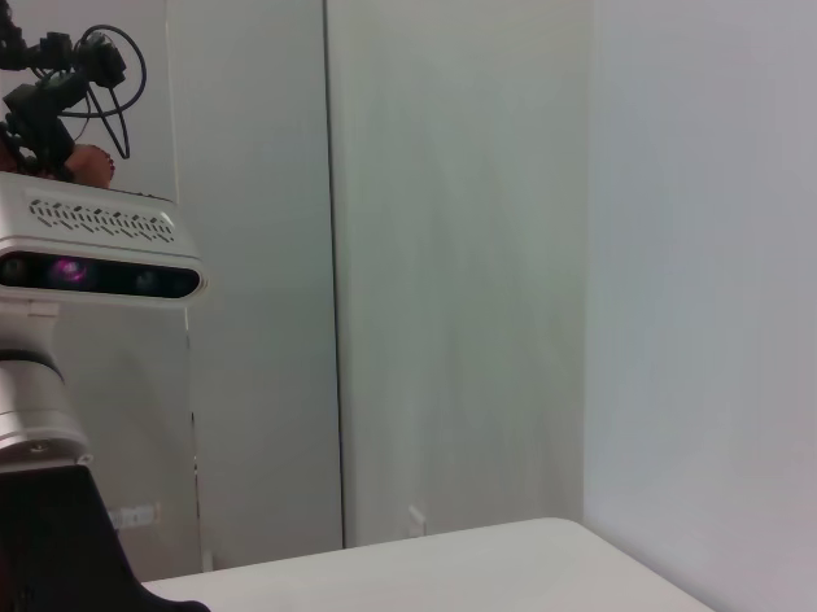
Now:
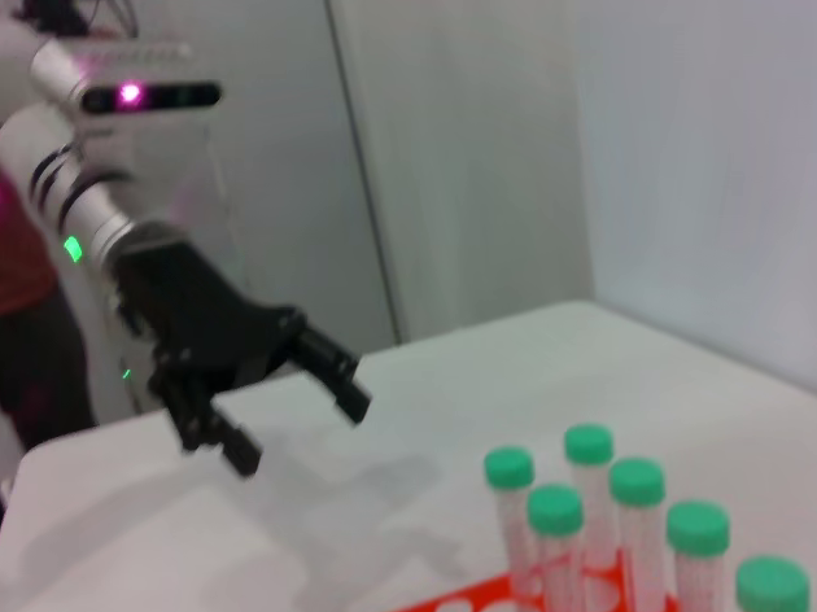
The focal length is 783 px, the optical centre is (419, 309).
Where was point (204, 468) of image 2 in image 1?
out of view
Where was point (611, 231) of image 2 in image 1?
[610, 452]
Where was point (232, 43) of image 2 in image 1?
[222, 184]
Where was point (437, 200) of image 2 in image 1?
[408, 371]
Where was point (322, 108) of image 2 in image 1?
[302, 259]
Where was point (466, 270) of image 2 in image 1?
[429, 451]
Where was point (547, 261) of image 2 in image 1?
[521, 458]
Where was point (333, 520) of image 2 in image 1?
out of view
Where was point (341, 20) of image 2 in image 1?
[336, 178]
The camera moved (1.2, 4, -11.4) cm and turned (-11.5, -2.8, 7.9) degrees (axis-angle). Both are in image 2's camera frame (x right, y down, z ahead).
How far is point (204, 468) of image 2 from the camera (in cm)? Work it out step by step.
In image 1: out of view, so can't triangulate
Depth by eye ≈ 63.2 cm
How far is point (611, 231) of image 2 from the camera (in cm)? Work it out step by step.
In image 1: (610, 452)
Lens distortion: small
With the camera's turn undone = (610, 452) rotated by (11.5, 2.8, -7.9) degrees = (655, 264)
Parallax in x = 655 - 611 = 44 px
Pixels from centre = 655 - 419 = 236 px
Depth = (focal length · move right - pixels from centre · move ahead) / parallax = (783 · 1.2 - 236 · (-11.4)) / 44 = (939.6 - (-2690.4)) / 44 = 3630 / 44 = 82.5 cm
